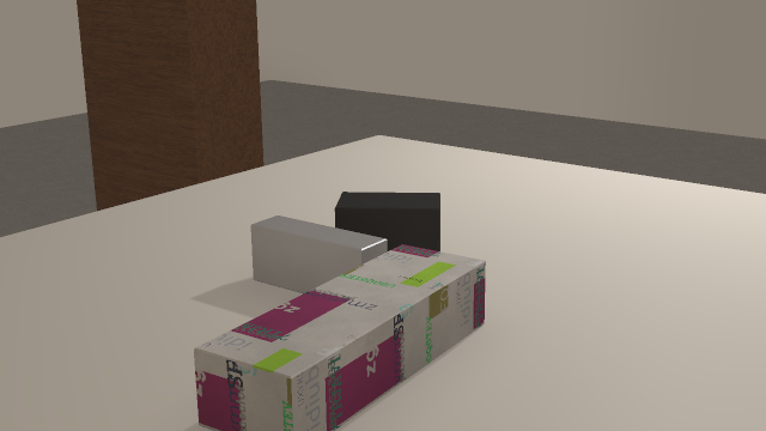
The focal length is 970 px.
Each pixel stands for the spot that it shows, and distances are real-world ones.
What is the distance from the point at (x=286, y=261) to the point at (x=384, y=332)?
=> 18.1 cm
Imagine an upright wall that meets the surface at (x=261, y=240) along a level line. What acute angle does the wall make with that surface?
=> 0°
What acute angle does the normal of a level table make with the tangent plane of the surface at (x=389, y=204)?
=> 88°
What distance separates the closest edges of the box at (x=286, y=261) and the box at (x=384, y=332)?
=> 1.7 cm
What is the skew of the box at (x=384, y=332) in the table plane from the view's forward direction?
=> 33°
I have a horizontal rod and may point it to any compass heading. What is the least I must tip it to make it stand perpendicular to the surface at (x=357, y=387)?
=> 0°
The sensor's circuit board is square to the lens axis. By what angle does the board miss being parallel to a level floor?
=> 73°
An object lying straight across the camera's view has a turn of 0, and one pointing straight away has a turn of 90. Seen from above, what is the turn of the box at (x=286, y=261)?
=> 36°
